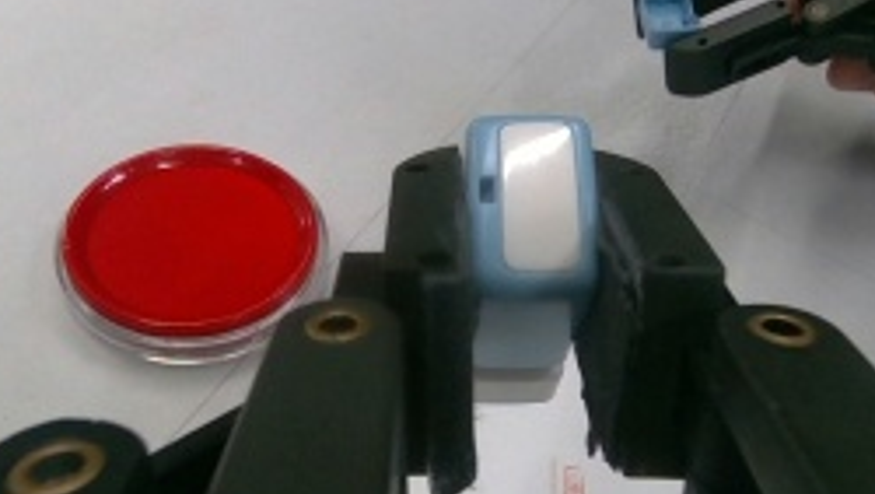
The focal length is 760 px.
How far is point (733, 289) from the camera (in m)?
0.279
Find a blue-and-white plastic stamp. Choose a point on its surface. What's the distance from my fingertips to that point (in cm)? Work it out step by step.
Where the fingertips would meet: pixel (499, 254), depth ≈ 10.8 cm
Blue-and-white plastic stamp: pixel (530, 152), depth ≈ 10.1 cm
Ahead = object depth - fingertip depth = 10.1 - 10.8 = -0.7 cm
Right of the fingertips ≈ 0.4 cm
Down from the fingertips ≈ -1.3 cm
Straight-line distance = √(ahead² + right² + down²) = √((-0.7)² + 0.4² + (-1.3)²) = 1.5 cm
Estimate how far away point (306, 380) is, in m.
0.070
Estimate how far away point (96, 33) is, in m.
0.303
